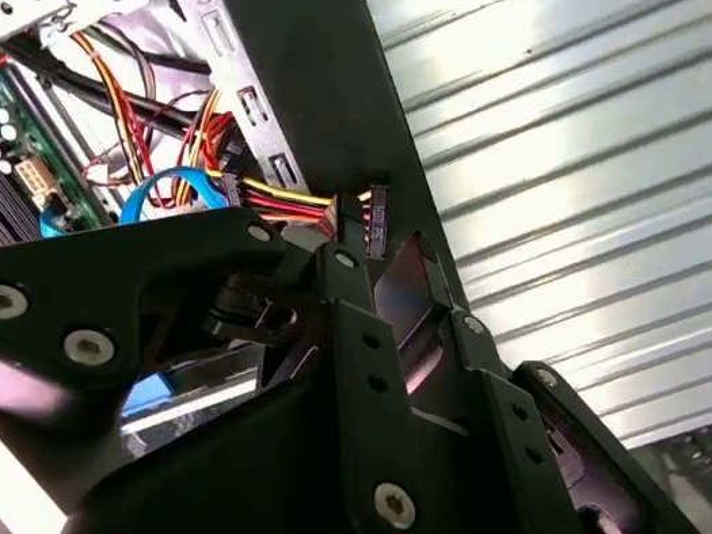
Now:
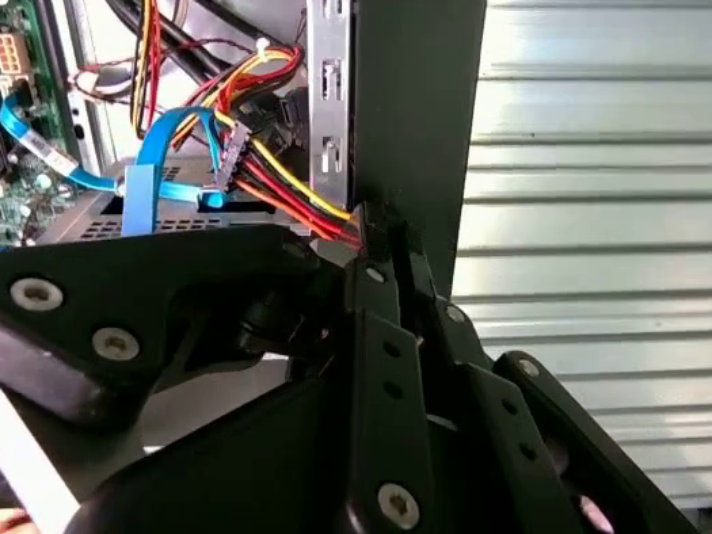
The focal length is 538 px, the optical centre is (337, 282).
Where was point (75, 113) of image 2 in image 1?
[105, 203]
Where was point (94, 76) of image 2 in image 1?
[103, 167]
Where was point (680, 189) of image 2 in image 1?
out of view
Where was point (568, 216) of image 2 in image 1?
[602, 118]
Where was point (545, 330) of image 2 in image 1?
[624, 241]
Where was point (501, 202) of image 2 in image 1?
[523, 132]
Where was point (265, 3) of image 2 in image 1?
hidden
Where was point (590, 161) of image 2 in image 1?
[603, 54]
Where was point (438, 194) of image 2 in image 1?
[396, 169]
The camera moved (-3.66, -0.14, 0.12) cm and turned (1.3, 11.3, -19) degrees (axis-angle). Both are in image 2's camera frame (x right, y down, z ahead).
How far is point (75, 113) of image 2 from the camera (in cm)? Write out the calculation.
Match in image 1: (105, 203)
Lens distortion: small
With the camera's turn undone = (105, 203) rotated by (-1.3, -11.3, 19) degrees = (12, 110)
Shift in x = 12 - 75 = -63 px
Pixels from centre = 12 - 337 = -325 px
Depth = (focal length * move right - pixels from centre * move ahead) / shift = (538 * (-3.66) - (-325) * 0.12) / (-63) = (-1969.08 - (-39)) / (-63) = -1930.08 / (-63) = 30.6 cm
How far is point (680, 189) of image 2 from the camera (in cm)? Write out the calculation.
Match in image 1: out of view, so can't triangulate
Estimated depth: about 36.4 cm
